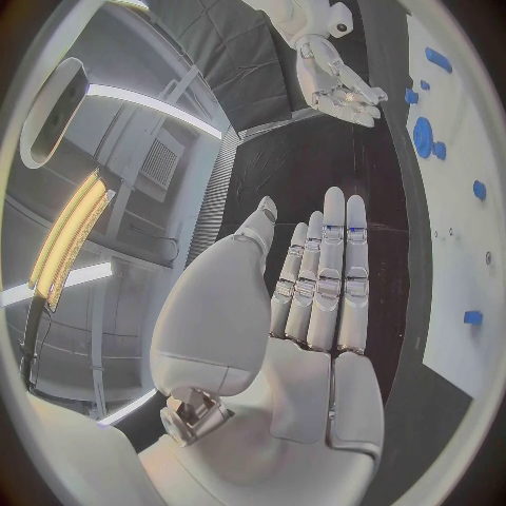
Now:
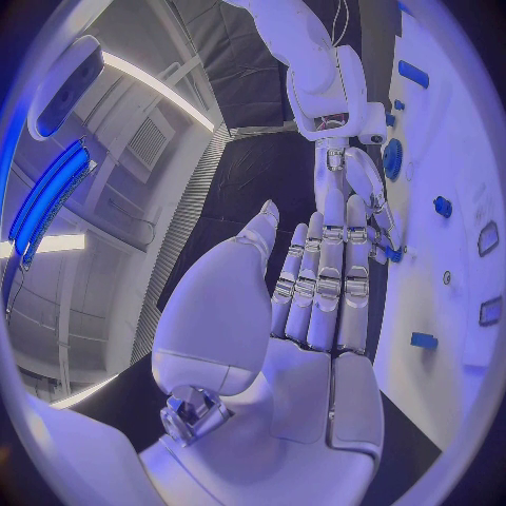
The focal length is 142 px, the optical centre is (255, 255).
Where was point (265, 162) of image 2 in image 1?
[280, 158]
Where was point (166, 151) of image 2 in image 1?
[178, 167]
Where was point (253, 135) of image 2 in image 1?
[263, 133]
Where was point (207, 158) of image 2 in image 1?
[220, 166]
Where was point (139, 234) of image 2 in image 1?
[163, 252]
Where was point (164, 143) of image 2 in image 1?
[176, 160]
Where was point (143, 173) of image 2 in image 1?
[160, 193]
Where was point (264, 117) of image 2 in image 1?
[271, 113]
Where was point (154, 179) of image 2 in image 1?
[171, 197]
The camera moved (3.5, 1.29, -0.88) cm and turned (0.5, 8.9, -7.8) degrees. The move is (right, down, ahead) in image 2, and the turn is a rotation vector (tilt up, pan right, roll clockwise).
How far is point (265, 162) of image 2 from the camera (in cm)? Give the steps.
In image 1: (280, 158)
Lens distortion: too large to triangulate
Depth ≈ 101.8 cm
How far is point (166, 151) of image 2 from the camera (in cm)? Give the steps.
In image 1: (178, 167)
Lens distortion: too large to triangulate
Depth ≈ 157.7 cm
